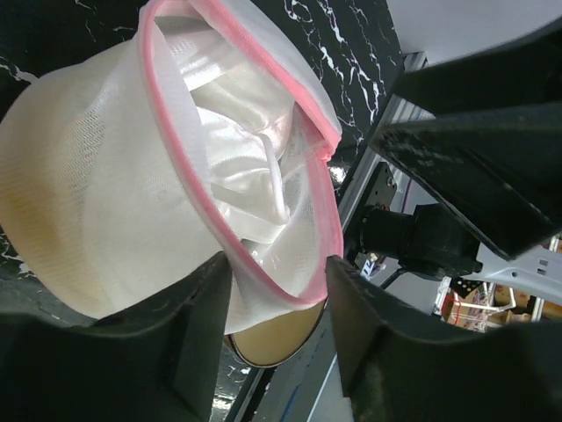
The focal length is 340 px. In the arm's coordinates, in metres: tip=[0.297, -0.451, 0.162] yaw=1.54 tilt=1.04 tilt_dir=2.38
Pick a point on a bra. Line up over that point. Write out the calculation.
Bra: at (237, 149)
Where the gripper would land: (128, 217)
Gap right in the picture: about 0.030 m
Gap up in the picture: about 0.047 m
Picture right, in the arm's axes = (cos(yaw), sin(yaw)) = (cos(1.54), sin(1.54)) = (0.031, 1.000)
Picture up, in the arm's axes = (-sin(yaw), cos(yaw)) = (-1.000, 0.031)
Move = gap right * picture right + gap up * picture up = 0.030 * (0.031, 1.000) + 0.047 * (-1.000, 0.031) = (-0.046, 0.031) m
Goal = tip + move = (0.297, -0.451) + (-0.046, 0.031) = (0.251, -0.420) m
Length of the move = sqrt((-0.046)^2 + 0.031^2) = 0.055 m
Lined up to begin with (within 0.02 m)? 0.055 >= 0.02, so no
